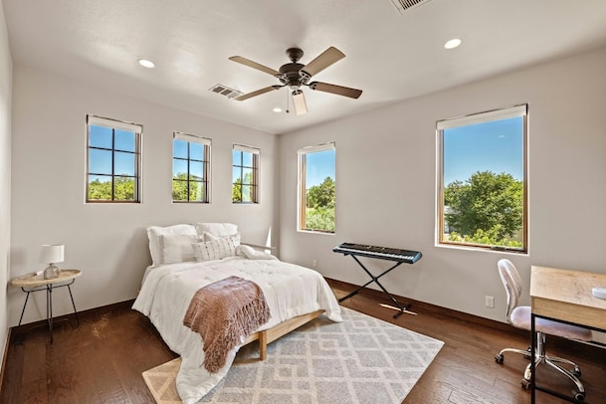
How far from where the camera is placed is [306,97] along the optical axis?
11.7 ft

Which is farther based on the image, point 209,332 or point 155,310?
point 155,310

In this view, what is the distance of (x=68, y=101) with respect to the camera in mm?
3142

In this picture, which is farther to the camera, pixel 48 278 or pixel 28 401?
pixel 48 278

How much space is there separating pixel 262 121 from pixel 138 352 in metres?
3.55

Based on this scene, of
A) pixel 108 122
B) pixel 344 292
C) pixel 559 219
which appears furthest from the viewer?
pixel 344 292

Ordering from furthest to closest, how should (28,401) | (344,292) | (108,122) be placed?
(344,292)
(108,122)
(28,401)

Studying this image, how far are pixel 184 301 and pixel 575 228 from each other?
12.0 ft

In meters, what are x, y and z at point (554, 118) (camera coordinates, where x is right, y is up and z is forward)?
(2.45, 0.81, 2.62)

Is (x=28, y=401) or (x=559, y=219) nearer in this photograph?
(x=28, y=401)

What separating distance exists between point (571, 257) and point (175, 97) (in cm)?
470

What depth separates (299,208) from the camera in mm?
5174

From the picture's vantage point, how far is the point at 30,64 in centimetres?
281

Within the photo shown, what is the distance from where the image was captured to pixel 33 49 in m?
2.52

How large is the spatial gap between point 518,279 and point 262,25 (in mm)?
2989

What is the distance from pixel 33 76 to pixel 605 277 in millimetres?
5703

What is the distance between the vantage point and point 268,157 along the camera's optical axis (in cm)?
532

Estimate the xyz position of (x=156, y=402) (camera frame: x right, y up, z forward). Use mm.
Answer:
(-980, -1346, 1860)

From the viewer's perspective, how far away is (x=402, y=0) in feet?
6.04

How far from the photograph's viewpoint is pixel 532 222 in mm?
2728

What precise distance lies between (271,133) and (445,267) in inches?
149

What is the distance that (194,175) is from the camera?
434cm

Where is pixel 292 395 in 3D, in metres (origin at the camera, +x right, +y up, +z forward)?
(-0.07, -1.36, 1.93)
